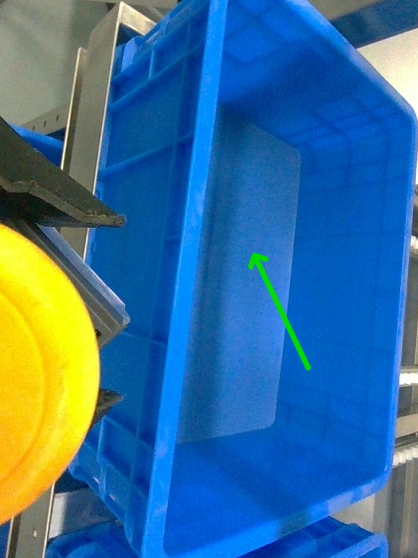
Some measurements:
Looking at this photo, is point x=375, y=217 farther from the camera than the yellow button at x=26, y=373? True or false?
True.
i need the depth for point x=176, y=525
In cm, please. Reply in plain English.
The camera sees point x=176, y=525 at a depth of 29.7cm.
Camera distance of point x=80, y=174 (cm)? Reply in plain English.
From where the picture was taken, point x=80, y=174 is about 38.0cm away.
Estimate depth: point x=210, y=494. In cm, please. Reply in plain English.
Point x=210, y=494 appears at a camera distance of 35.4cm.
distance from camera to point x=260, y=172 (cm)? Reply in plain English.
The camera sees point x=260, y=172 at a depth of 52.5cm.
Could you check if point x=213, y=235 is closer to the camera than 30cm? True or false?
False.
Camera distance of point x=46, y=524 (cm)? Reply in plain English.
Point x=46, y=524 lies at roughly 34.9cm from the camera.
